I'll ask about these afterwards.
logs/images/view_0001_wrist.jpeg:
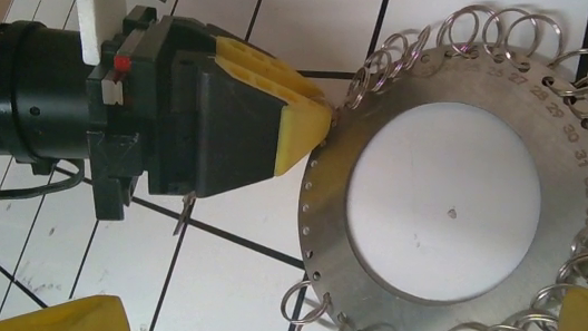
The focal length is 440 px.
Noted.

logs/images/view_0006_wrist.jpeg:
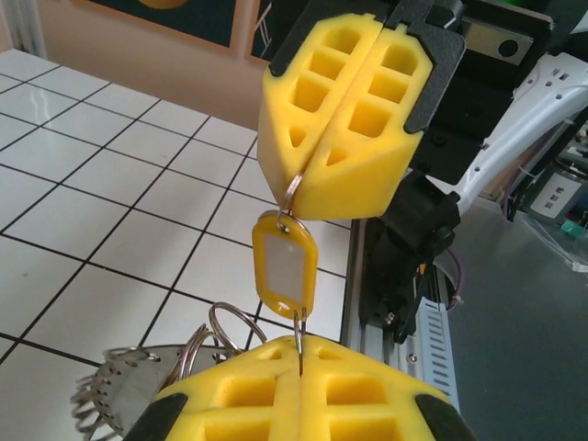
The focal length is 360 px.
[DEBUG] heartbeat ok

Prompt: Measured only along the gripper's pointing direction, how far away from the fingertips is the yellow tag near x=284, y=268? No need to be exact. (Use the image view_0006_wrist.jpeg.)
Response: 3 cm

